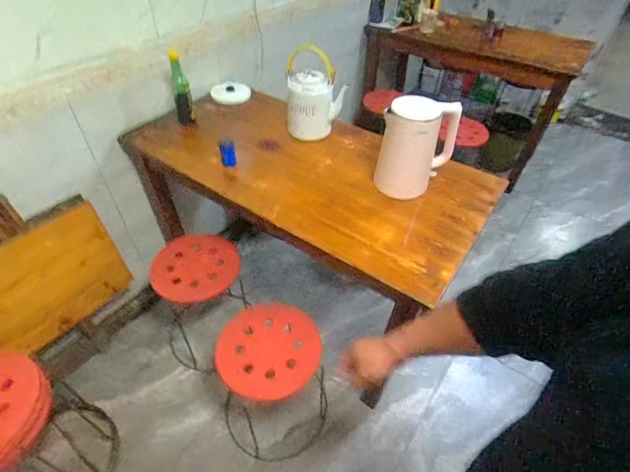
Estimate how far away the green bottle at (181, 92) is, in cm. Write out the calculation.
Edges: (173, 50), (188, 125)
Actual size ~ 23.1 cm
Size in the image = sqrt((188 - 173)**2 + (125 - 50)**2) = 76 px
Focal length ~ 370 px
Distance from the camera = focal length * actual size / size in the image = 370 * 23.1 / 76 = 112.5 cm
